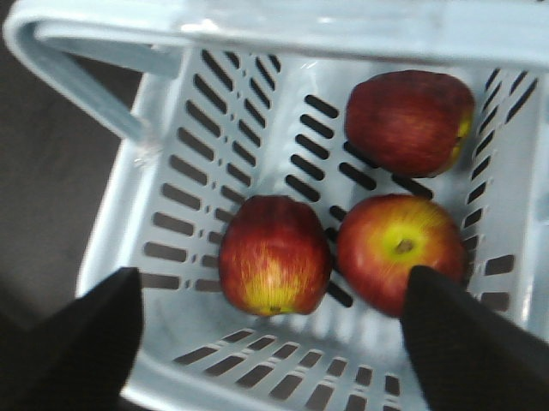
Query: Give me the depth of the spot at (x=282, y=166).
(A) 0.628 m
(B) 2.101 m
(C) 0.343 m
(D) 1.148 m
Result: C
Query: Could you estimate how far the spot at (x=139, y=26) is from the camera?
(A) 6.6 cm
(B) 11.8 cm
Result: B
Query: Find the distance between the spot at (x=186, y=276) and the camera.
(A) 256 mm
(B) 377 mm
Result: A
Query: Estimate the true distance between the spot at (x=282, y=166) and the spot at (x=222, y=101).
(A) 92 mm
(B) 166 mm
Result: A
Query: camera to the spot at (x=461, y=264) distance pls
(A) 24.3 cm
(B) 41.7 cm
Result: A
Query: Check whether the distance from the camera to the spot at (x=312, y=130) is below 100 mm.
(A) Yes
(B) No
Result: B
